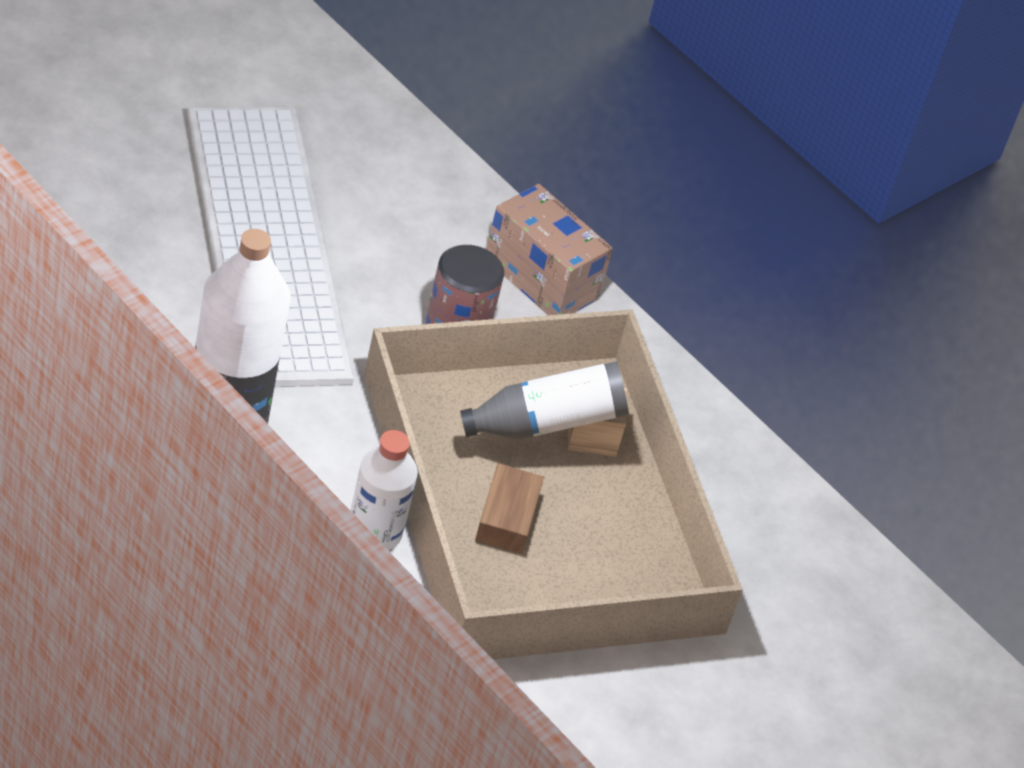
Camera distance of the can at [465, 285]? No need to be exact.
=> 3.2 meters
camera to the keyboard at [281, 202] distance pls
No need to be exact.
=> 3.4 meters
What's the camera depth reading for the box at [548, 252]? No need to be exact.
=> 3.3 meters
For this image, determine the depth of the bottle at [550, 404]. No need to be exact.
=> 3.2 meters
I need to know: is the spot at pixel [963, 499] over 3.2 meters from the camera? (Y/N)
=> Y
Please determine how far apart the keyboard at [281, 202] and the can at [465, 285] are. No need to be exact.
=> 0.3 meters
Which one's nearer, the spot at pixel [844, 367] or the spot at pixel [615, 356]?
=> The spot at pixel [615, 356]
